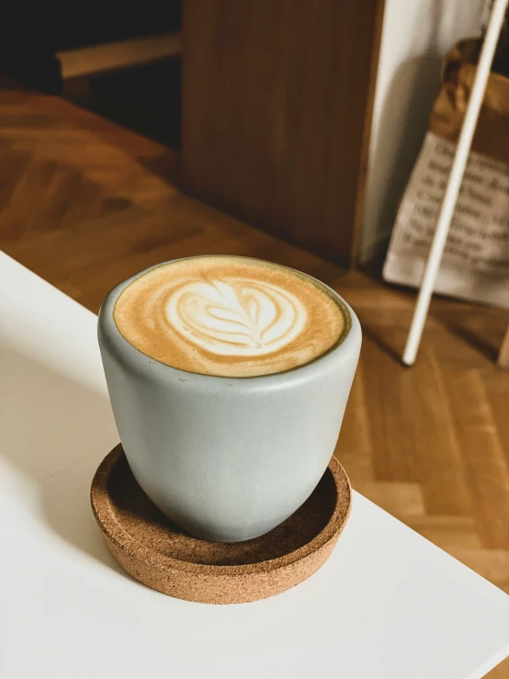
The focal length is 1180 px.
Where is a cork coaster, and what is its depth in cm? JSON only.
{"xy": [216, 559], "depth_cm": 44.6}
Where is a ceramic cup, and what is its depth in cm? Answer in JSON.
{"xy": [227, 433], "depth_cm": 40.0}
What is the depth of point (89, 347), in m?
0.582
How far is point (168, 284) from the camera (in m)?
0.448
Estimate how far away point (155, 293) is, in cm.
44.1
